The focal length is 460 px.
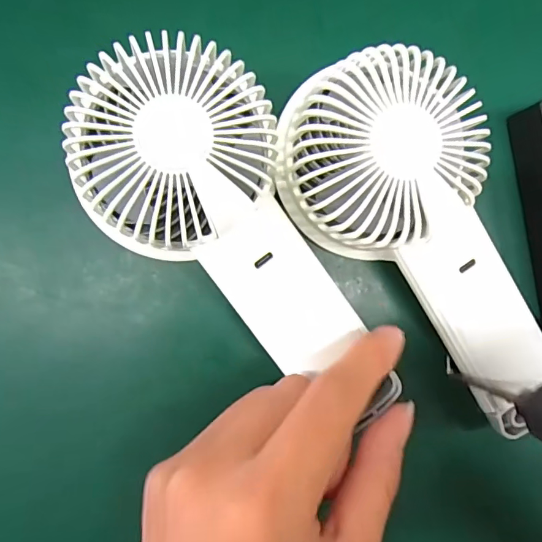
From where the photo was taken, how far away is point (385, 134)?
0.178 meters

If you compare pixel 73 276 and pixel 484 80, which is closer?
pixel 73 276

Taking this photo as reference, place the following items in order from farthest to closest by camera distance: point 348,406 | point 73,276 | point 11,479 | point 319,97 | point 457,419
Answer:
1. point 11,479
2. point 457,419
3. point 73,276
4. point 319,97
5. point 348,406

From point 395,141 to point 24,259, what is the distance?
0.528ft

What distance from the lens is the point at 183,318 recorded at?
213 millimetres

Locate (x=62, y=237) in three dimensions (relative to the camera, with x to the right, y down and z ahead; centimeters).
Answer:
(-9.1, -1.5, 20.1)

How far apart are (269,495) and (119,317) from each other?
11.4 centimetres

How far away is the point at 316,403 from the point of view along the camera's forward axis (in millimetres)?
149

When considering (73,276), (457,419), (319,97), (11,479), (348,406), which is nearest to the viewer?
(348,406)

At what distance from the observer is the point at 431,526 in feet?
0.743

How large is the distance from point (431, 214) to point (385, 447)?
3.63 inches

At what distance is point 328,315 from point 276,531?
8.5 centimetres

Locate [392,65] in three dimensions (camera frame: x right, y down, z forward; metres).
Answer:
(0.047, -0.079, 0.178)

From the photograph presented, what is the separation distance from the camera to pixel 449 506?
22.6cm

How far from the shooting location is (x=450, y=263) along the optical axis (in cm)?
19.2

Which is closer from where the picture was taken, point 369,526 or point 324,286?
point 369,526

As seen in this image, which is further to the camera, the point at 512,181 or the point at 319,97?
the point at 512,181

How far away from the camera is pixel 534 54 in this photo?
24.0 centimetres

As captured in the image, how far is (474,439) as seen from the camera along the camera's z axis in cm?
22.3

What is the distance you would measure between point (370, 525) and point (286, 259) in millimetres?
101

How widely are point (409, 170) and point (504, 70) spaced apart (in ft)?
0.376

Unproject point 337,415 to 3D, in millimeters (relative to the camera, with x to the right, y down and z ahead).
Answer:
(21, 46, 147)

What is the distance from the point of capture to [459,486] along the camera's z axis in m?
0.225
